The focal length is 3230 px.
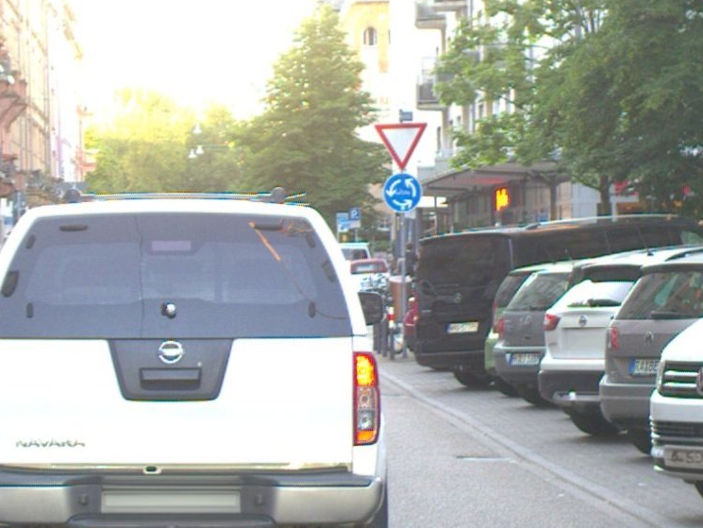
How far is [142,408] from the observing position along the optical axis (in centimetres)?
1294

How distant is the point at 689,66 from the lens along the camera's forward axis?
154ft

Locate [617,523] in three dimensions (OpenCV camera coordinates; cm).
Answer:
(155, 150, 1889)

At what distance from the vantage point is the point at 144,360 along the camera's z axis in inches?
511

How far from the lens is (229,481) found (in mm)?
12974

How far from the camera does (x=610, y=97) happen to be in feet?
155

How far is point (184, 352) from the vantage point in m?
12.9

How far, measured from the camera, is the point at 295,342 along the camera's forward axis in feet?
42.4

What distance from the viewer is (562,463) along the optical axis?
987 inches

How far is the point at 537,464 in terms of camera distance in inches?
977
